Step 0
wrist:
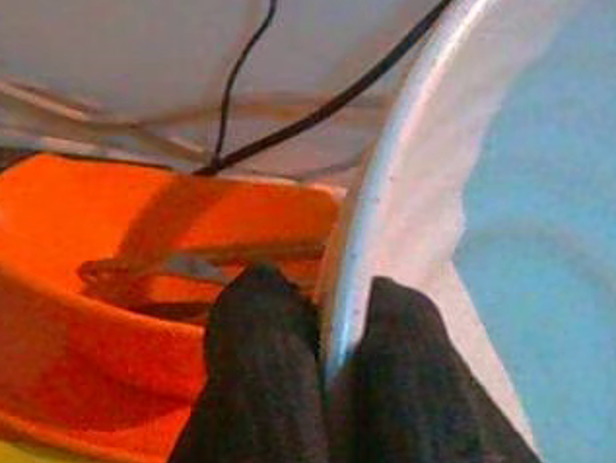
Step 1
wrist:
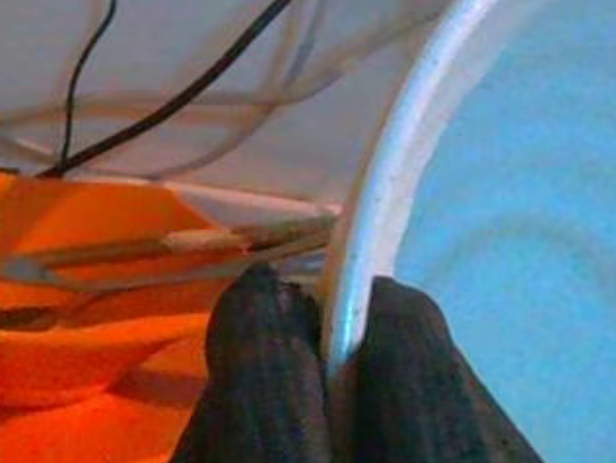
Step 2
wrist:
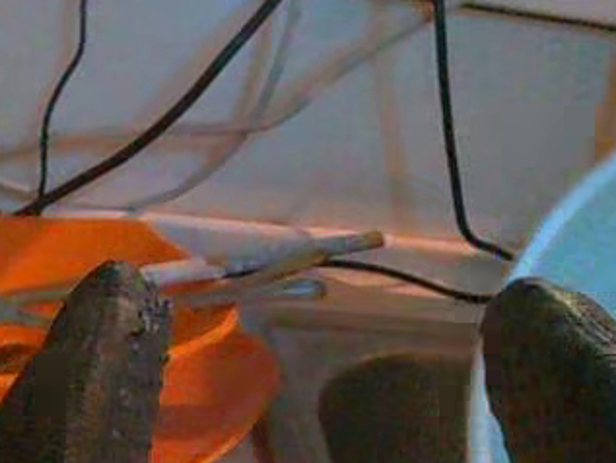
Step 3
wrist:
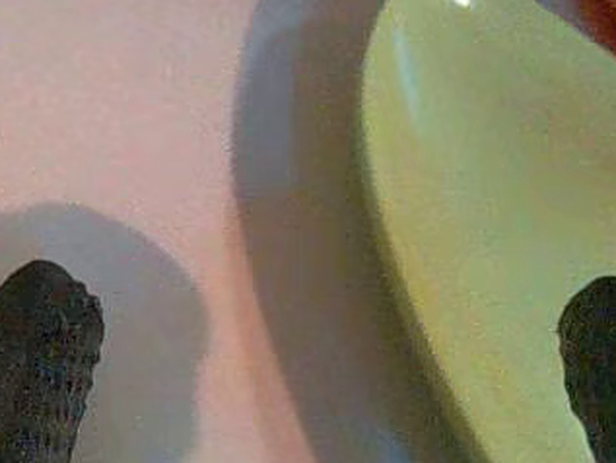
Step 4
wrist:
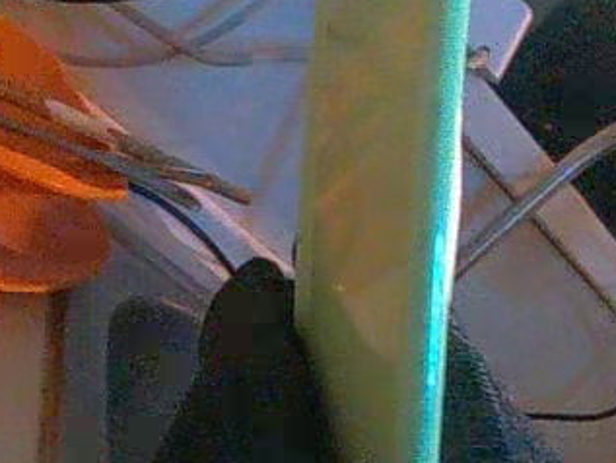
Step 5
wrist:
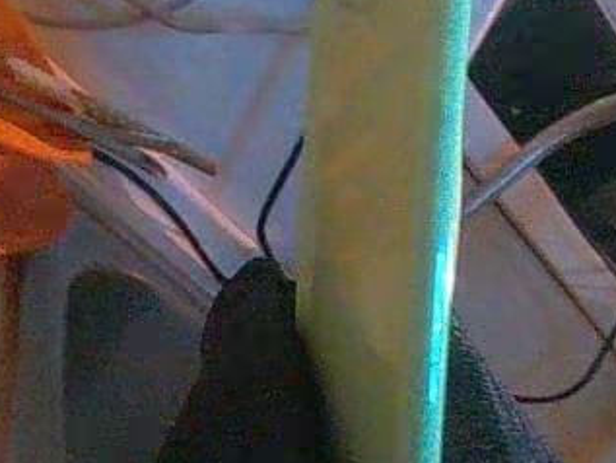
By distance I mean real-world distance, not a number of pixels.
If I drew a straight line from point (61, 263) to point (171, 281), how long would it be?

120 millimeters.

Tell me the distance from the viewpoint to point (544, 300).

708 millimeters.

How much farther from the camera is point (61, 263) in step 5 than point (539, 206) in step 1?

237 millimeters.

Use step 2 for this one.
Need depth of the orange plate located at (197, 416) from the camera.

347 millimeters.

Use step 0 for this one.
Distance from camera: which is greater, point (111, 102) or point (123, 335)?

Point (111, 102).

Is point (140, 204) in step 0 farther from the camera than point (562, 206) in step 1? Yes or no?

Yes.

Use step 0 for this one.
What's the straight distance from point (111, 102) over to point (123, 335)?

291 millimeters.

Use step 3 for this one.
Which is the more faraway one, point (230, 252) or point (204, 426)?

Point (230, 252).

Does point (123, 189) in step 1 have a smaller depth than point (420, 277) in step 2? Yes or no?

Yes.

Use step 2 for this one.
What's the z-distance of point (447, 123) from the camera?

471 millimeters.

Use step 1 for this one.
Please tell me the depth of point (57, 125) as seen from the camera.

486 millimeters.

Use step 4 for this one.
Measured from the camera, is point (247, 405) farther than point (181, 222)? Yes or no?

No.

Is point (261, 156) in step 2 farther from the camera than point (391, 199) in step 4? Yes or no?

Yes.

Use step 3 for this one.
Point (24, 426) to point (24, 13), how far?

115 millimeters.

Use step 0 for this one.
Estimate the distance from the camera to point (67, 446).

246 millimeters.

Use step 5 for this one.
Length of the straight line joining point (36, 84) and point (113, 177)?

192 millimeters.

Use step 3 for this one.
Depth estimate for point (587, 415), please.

99 millimeters.

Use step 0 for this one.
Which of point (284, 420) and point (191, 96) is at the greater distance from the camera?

Point (191, 96).

